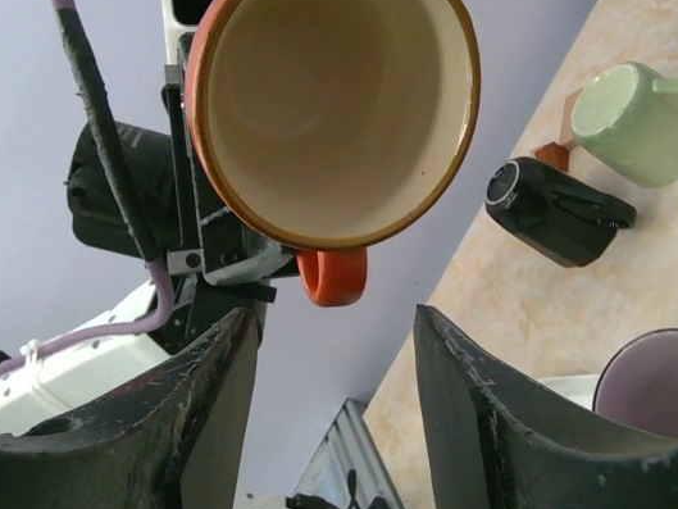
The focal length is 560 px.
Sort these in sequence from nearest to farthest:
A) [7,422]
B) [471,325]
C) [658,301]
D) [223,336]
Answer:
1. [223,336]
2. [7,422]
3. [658,301]
4. [471,325]

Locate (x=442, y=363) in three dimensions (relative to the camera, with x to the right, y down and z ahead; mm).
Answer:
(20, 21, 105)

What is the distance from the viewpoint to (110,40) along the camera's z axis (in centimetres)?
67.0

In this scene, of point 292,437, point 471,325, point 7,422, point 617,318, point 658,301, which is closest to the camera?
point 7,422

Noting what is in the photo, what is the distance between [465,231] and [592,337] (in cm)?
36.1

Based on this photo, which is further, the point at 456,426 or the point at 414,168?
the point at 414,168

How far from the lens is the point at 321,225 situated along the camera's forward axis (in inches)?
5.03

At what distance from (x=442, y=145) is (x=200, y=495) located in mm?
87

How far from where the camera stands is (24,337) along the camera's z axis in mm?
735

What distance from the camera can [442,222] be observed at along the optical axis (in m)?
0.82

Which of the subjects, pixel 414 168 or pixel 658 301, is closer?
pixel 414 168

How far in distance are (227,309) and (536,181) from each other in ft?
1.05

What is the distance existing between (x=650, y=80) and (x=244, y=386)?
0.46m

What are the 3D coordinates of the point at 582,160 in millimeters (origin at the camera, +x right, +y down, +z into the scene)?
(273, -105, 611)

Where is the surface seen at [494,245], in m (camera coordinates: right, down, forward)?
(0.196, -0.011, 0.696)

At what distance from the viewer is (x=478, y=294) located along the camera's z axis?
0.68m

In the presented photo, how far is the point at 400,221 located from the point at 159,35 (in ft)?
2.14

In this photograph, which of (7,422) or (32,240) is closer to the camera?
(7,422)

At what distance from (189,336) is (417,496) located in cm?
41.1

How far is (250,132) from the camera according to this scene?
0.13m

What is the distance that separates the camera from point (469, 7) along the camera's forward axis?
0.74 metres

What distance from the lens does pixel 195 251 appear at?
0.710 ft

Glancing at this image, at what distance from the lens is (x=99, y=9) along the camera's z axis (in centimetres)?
65.9
